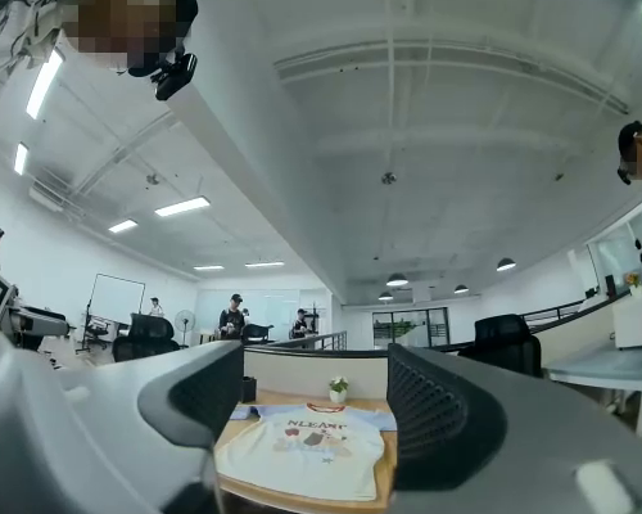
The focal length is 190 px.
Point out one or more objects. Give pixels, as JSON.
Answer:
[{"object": "shirt", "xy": [306, 445]}]

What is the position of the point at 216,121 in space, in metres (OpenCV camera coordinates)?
(-0.561, -0.734, 0.833)

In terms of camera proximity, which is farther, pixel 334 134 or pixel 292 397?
pixel 334 134

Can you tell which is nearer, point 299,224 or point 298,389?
point 298,389

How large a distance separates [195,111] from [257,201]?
2.831 feet

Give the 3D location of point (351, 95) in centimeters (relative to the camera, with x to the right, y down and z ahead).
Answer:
(38.7, -194.7, 192.6)

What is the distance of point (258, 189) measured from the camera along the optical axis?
1.416m

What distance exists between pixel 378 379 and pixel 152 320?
143.1cm

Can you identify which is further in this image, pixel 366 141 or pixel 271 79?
pixel 366 141

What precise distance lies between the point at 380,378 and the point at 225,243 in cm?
575.5

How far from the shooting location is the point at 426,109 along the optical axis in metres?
2.000

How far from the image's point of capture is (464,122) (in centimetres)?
205.7

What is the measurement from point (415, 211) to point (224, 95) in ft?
13.716

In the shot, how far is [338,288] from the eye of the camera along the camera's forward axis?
5.328 m

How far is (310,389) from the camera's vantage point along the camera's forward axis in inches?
40.61

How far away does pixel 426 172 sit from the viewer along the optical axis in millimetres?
3028

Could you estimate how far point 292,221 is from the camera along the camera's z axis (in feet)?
6.412

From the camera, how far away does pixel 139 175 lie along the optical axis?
275.1cm
